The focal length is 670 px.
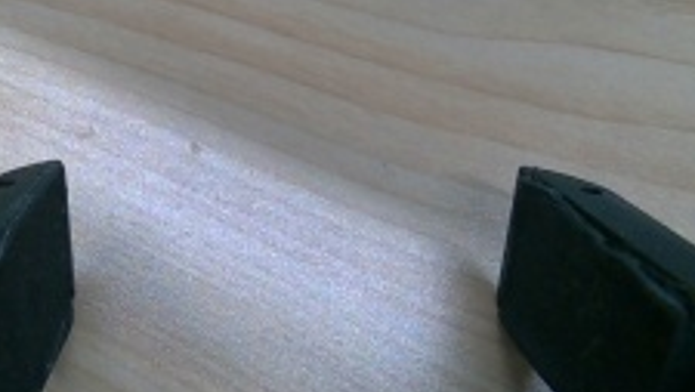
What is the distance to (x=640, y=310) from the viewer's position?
7.4 cm

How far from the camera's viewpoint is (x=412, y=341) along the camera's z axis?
0.106 m

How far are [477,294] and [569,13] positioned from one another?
0.066 meters

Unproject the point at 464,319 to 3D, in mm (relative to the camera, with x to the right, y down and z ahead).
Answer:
(18, 19, 110)

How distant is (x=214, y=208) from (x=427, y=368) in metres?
0.042

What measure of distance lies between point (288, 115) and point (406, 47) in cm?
2.8

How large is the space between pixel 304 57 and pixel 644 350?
8.0 cm

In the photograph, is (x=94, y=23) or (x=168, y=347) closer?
(x=168, y=347)

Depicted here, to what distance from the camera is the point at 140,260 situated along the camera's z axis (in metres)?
0.105

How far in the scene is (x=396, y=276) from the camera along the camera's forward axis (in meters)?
0.111

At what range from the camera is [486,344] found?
4.26 inches

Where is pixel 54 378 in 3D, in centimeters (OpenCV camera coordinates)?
(-4.4, 2.7, 9.4)

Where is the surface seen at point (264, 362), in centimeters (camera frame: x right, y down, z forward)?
(-1.3, 2.5, 10.1)

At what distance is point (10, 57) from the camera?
0.390 feet

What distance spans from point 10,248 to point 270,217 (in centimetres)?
5.0

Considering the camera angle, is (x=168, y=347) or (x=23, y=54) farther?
(x=23, y=54)

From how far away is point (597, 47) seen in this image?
0.140 metres

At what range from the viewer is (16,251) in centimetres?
6.9

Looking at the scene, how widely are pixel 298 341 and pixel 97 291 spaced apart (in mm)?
33

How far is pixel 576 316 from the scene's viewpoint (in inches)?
3.30

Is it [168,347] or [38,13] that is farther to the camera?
[38,13]
